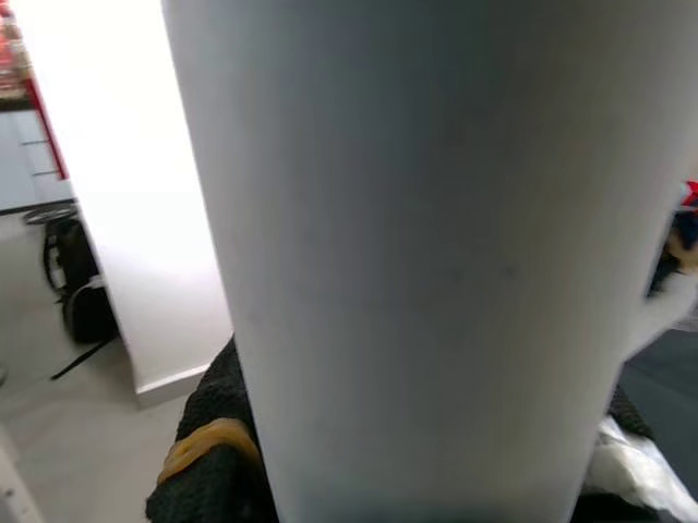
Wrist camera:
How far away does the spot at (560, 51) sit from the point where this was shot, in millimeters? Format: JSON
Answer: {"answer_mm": 40}
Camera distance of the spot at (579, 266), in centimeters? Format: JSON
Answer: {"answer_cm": 4.8}
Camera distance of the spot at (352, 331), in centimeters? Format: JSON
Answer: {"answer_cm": 5.1}
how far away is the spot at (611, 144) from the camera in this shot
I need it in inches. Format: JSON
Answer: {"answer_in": 1.7}
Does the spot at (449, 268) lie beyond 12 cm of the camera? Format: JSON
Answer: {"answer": false}
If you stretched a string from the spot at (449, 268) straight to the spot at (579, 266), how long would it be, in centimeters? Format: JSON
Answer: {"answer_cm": 1.5}
